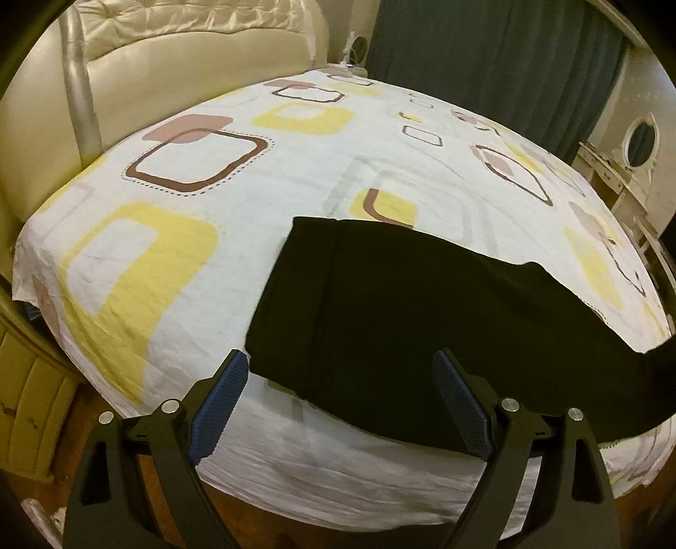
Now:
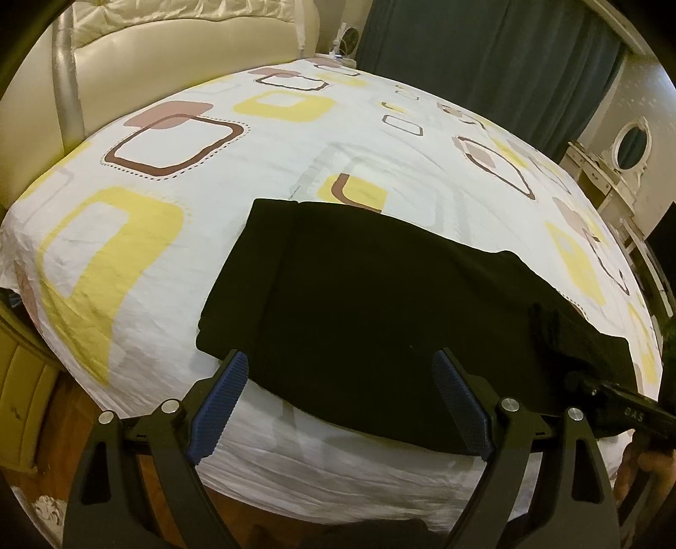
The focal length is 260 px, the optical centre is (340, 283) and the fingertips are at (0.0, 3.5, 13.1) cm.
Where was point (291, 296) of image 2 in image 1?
[336, 315]
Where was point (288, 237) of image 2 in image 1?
[328, 257]
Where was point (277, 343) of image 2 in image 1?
[324, 361]
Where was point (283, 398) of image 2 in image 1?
[329, 412]
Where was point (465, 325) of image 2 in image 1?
[497, 336]
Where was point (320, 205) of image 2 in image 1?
[357, 222]
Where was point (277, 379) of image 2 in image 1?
[325, 396]
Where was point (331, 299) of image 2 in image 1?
[374, 317]
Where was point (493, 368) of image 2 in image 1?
[518, 375]
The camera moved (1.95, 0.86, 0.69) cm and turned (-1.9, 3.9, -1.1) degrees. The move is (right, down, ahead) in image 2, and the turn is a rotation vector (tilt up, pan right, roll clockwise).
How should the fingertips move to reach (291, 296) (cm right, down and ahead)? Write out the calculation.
In image 1: (336, 315)
Lens distortion: small
Corrected for the turn = (336, 315) rotated by (1.9, -3.9, 1.1) degrees = (318, 306)
Parallax in x = 318 − 291 = 27 px
Pixels from centre = 318 − 340 = -22 px
Depth = (focal length × move right − pixels from centre × move ahead) / parallax = (260 × 1.95 − (-22) × 0.69) / 27 = (507 − (-15.18)) / 27 = 522.18 / 27 = 19.3 cm
Right of the camera = (x − centre x) × depth / focal length = (291 − 340) × 19.3 / 260 = -3.6 cm
Down from the camera = (y − centre y) × depth / focal length = (296 − 283) × 19.3 / 260 = 1.0 cm
From the fingertips = (right, down, depth) − fingertips = (-3.6, 1.0, 19.3) − (0.0, 3.5, 13.1) = (-3.6, -2.5, 6.2) cm
Would closing now pinch that exact spot? no
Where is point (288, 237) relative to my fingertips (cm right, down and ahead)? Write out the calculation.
In image 1: (328, 257)
Lens distortion: small
Corrected for the turn = (328, 257) rotated by (1.9, -3.9, 1.1) degrees = (311, 248)
Parallax in x = 311 − 288 = 23 px
Pixels from centre = 311 − 340 = -29 px
Depth = (focal length × move right − pixels from centre × move ahead) / parallax = (260 × 1.95 − (-29) × 0.69) / 23 = (507 − (-20.01)) / 23 = 527.01 / 23 = 22.9 cm
Right of the camera ≈ -4.8 cm
Down from the camera ≈ -4.1 cm
From the fingertips = (right, down, depth) − fingertips = (-4.8, -4.1, 22.9) − (0.0, 3.5, 13.1) = (-4.8, -7.6, 9.8) cm
Would closing now pinch that exact spot? no
